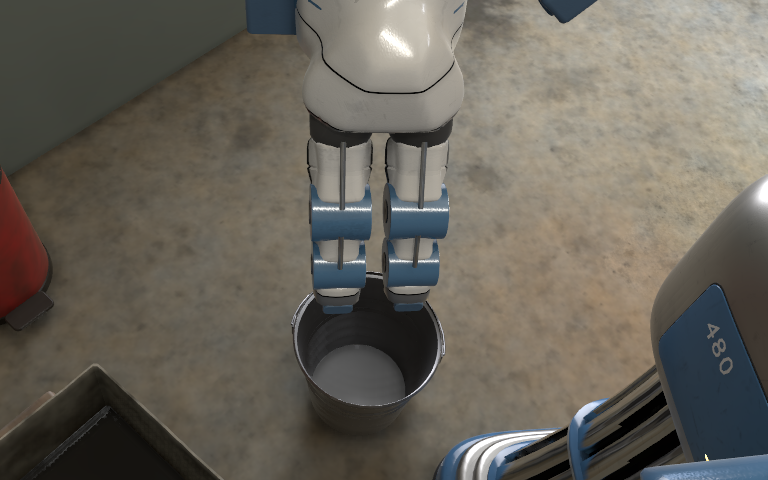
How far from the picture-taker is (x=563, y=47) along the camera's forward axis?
222.5cm

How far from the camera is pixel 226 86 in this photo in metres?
1.974

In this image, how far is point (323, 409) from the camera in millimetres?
1378

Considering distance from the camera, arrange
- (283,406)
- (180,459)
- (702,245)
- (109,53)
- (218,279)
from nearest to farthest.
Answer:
1. (180,459)
2. (702,245)
3. (283,406)
4. (218,279)
5. (109,53)

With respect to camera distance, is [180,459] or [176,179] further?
[176,179]

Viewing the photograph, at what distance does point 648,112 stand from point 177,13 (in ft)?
4.511

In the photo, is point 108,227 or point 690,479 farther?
point 108,227

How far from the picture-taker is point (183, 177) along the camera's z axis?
1780mm

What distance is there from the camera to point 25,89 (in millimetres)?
1614

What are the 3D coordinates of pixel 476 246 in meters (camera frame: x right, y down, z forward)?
(0.231, 0.016, 1.757)

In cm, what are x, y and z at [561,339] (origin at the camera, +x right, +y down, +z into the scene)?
(41.3, 23.2, 163.5)

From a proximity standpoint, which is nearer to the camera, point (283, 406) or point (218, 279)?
point (283, 406)

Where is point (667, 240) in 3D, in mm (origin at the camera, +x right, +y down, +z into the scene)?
(740, 1, 1833)

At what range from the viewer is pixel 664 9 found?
2394 millimetres

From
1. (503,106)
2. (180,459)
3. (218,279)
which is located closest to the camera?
(180,459)

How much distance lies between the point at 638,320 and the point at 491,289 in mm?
360

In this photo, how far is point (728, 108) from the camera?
214.6 centimetres

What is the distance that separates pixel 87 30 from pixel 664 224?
1526 mm

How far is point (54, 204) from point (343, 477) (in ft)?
3.125

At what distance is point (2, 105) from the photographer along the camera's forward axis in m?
1.591

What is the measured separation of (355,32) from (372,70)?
0.013 metres

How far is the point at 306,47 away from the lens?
0.848 ft

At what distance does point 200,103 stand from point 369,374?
909mm
